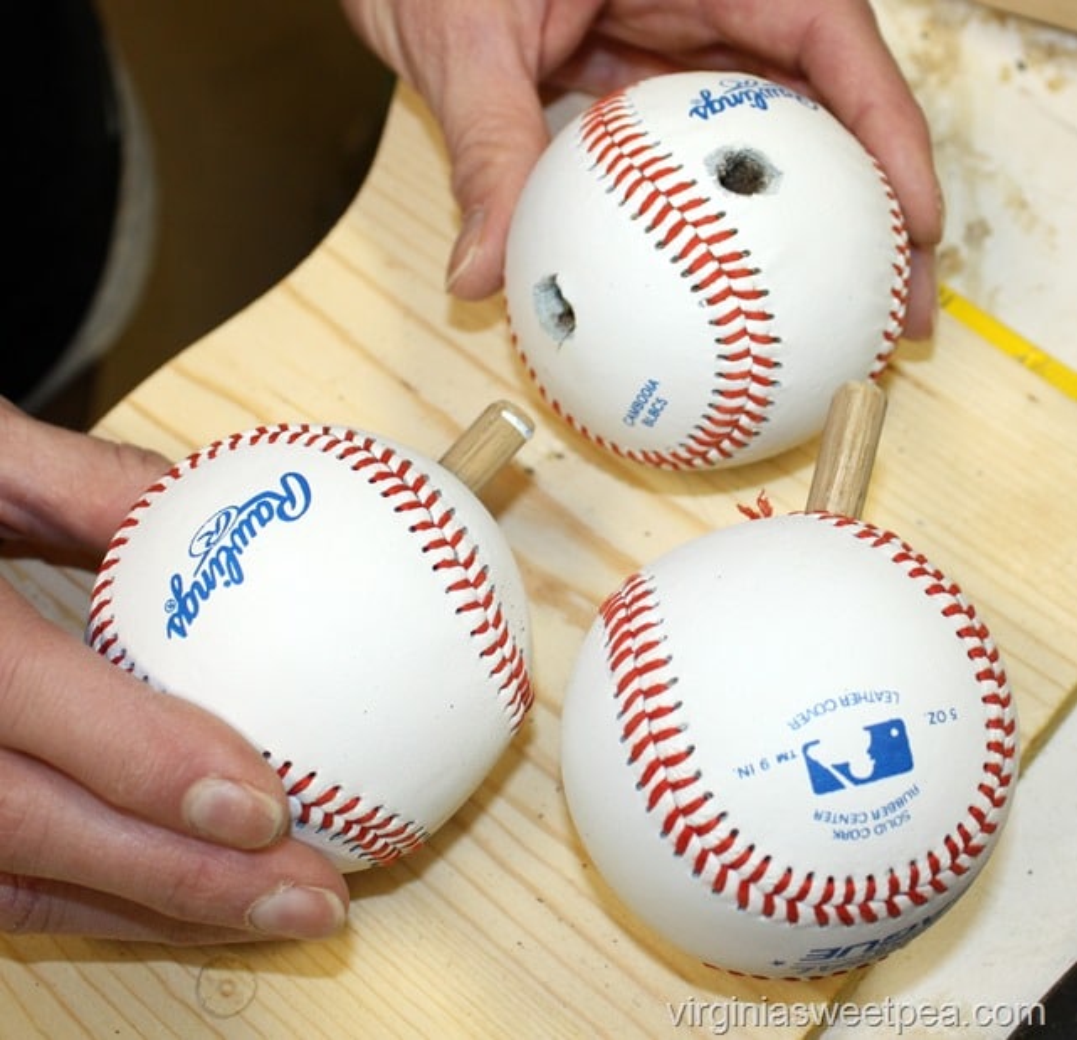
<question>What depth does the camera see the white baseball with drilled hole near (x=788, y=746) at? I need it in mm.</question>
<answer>approx. 334mm</answer>
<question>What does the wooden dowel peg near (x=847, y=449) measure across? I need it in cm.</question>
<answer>approx. 1.0cm</answer>
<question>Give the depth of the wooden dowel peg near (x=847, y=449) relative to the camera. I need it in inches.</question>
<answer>approx. 15.1in</answer>
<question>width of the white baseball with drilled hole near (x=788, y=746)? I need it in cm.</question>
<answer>approx. 7.2cm</answer>
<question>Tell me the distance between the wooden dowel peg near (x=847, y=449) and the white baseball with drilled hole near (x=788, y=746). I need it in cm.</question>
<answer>approx. 7.1cm</answer>
